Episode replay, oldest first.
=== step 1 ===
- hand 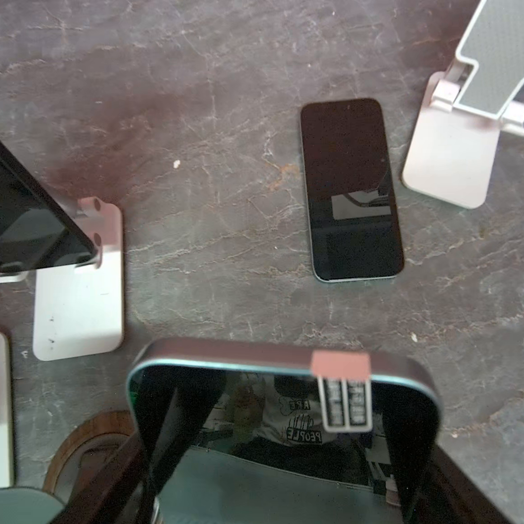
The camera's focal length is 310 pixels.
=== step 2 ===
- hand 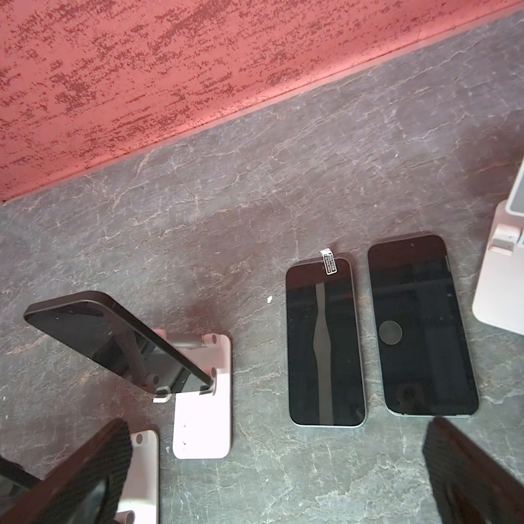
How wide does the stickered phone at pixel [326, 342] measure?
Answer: Approximately 0.068 m
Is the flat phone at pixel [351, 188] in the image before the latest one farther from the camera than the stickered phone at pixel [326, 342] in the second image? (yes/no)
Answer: No
